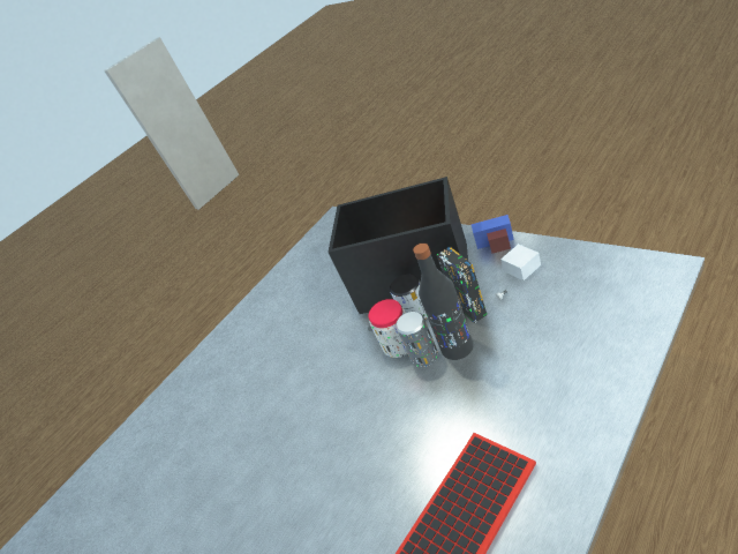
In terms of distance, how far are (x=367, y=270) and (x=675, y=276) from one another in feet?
2.256

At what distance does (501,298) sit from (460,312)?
0.188 meters

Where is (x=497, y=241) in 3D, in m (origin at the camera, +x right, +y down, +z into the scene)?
(0.334, -0.091, 1.418)

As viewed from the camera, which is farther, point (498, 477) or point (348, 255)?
point (348, 255)

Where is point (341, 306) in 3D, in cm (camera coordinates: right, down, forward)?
(-7.4, 8.0, 149.5)

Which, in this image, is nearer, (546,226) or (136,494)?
(136,494)

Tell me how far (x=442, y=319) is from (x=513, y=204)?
1.581 meters

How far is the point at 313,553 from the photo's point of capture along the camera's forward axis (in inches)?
39.65

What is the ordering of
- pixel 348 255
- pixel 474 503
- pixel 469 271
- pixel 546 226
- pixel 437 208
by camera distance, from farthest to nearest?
pixel 546 226
pixel 437 208
pixel 348 255
pixel 469 271
pixel 474 503

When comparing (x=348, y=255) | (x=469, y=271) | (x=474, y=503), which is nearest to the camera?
(x=474, y=503)

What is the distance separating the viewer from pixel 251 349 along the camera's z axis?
1492 mm

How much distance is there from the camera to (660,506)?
4.678ft

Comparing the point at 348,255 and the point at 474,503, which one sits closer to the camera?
the point at 474,503

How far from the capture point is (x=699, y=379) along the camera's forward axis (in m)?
1.641

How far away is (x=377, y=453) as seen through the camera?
1.117m

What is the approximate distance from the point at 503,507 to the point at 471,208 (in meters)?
1.892

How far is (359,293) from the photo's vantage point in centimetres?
139.6

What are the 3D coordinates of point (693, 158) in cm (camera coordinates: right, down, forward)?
(141.2, -51.4, 237.5)

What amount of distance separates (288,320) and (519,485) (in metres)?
0.791

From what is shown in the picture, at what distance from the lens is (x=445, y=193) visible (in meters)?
1.325

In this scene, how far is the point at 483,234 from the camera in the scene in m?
1.445

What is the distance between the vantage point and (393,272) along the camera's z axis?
134.0 centimetres

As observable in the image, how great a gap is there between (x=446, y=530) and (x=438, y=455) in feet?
0.508
